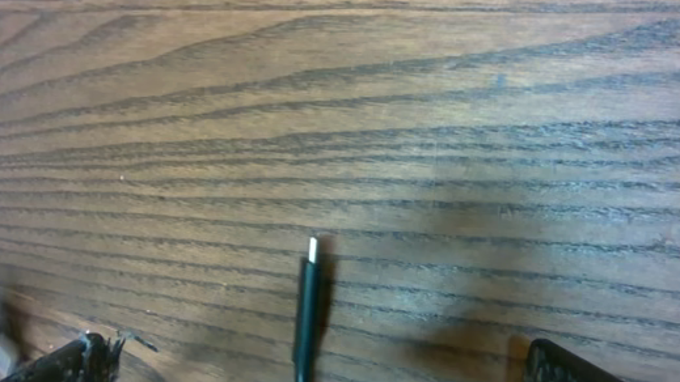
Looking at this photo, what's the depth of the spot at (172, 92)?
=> 155 mm
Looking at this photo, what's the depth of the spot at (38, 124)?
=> 176 mm
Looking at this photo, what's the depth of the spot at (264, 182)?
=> 138 mm
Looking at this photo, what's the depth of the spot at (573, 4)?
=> 117 mm
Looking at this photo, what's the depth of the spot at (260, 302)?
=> 132 mm
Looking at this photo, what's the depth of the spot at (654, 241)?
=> 103 mm
